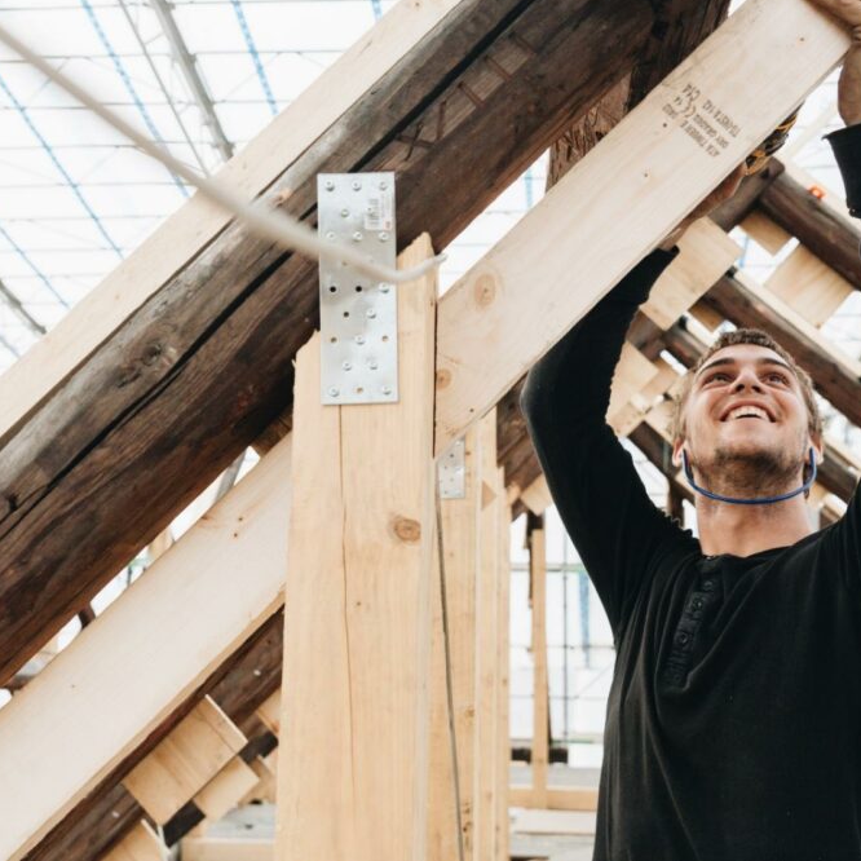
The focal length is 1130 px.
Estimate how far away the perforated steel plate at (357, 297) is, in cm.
151.2
